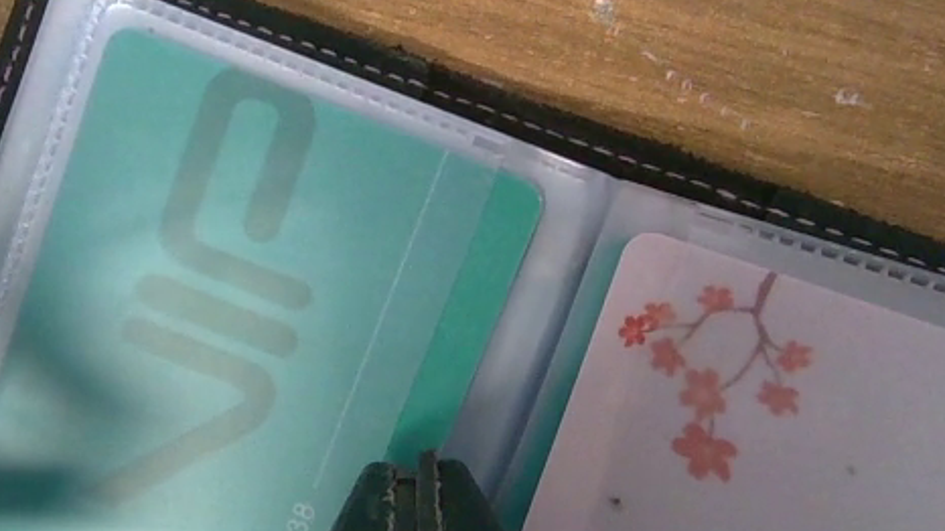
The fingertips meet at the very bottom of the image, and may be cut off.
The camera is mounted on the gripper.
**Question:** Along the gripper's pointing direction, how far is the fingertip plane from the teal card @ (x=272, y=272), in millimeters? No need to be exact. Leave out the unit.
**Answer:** 10

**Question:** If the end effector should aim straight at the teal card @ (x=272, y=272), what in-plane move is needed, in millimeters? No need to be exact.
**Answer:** left: 17 and up: 27

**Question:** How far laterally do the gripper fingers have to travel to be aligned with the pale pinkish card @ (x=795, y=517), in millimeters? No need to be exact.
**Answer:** right: 38

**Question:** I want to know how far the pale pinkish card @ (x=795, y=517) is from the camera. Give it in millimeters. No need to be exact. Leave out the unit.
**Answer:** 78

